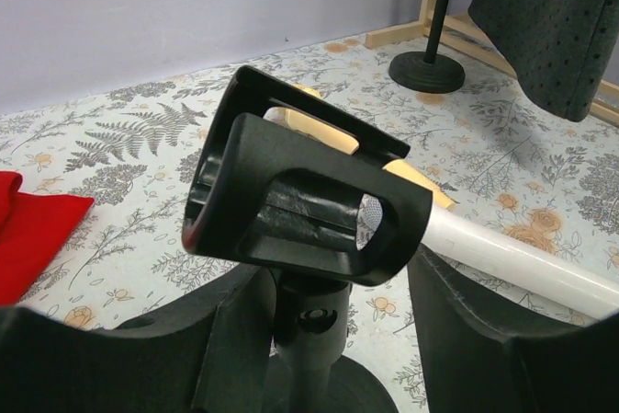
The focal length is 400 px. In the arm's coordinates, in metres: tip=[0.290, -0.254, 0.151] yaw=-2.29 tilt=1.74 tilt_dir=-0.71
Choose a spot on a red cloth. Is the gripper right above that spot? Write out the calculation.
Red cloth: at (18, 224)
Where the gripper would land: (331, 391)
Offset right in the image: about -0.248 m
Offset up in the image: about 0.116 m
Image right, in the arm's axes = (cos(yaw), sin(yaw)) = (cos(-2.29), sin(-2.29)) = (-0.659, -0.752)
Image up, in the arm's axes = (-sin(yaw), cos(yaw)) = (0.752, -0.659)
Move = offset right * image right + offset up * image up = -0.248 * (-0.659, -0.752) + 0.116 * (0.752, -0.659) = (0.251, 0.110) m
Goal = tip + move = (0.290, -0.254) + (0.251, 0.110) = (0.541, -0.144) m
Distance to move = sqrt(0.251^2 + 0.110^2) = 0.274 m
Lined up (within 0.02 m)? 0.274 >= 0.02, so no
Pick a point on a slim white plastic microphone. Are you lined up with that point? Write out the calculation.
Slim white plastic microphone: at (470, 243)
Where the gripper would land: (331, 391)
Offset right in the image: about 0.102 m
Offset up in the image: about 0.108 m
Image right, in the arm's axes = (cos(yaw), sin(yaw)) = (cos(-2.29), sin(-2.29)) = (-0.659, -0.752)
Image up, in the arm's axes = (-sin(yaw), cos(yaw)) = (0.752, -0.659)
Move = offset right * image right + offset up * image up = 0.102 * (-0.659, -0.752) + 0.108 * (0.752, -0.659) = (0.014, -0.148) m
Goal = tip + move = (0.290, -0.254) + (0.014, -0.148) = (0.304, -0.402) m
Distance to move = sqrt(0.014^2 + (-0.148)^2) = 0.149 m
Lined up (within 0.02 m)? 0.149 >= 0.02, so no
